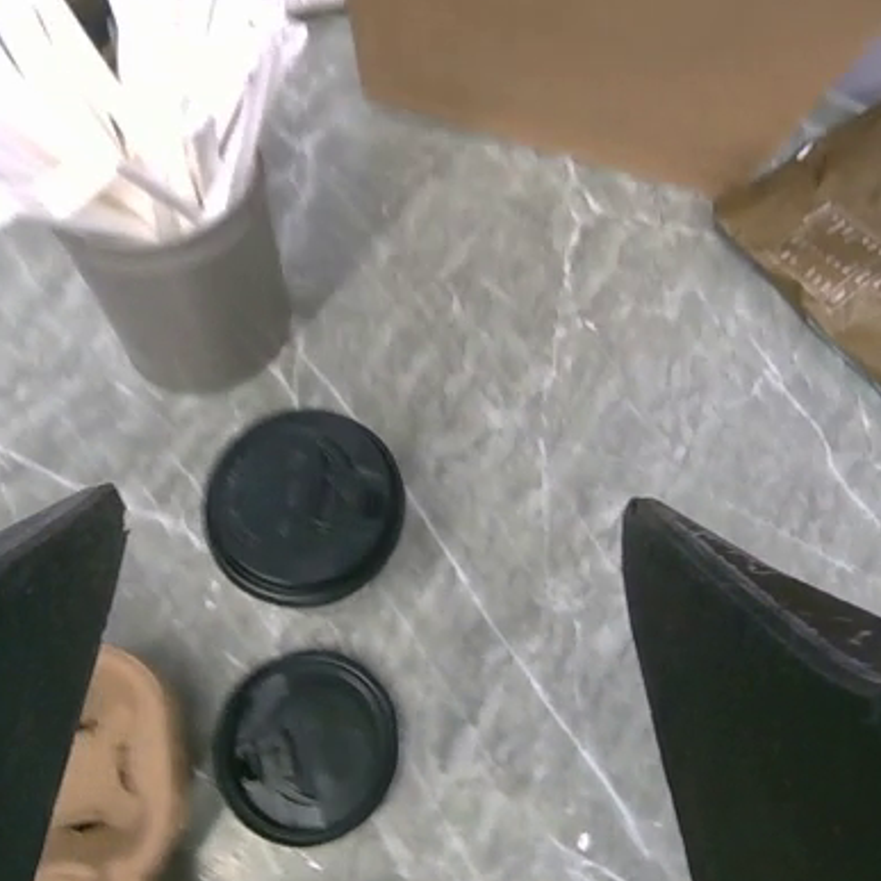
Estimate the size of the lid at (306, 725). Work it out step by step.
Physical size ~ 9.2 cm
Edge pixels: (306, 652), (306, 845)
Size in the image = 845 - 652 = 193 px
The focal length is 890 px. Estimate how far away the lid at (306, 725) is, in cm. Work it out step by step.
Depth = focal length * physical size / size in the image = 890 * 9.2 / 193 = 42.4 cm
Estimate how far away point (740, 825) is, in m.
0.095
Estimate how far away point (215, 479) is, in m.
0.390
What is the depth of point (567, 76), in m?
0.532
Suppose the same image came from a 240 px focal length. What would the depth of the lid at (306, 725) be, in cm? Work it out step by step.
Depth = focal length * physical size / size in the image = 240 * 9.2 / 193 = 11.4 cm
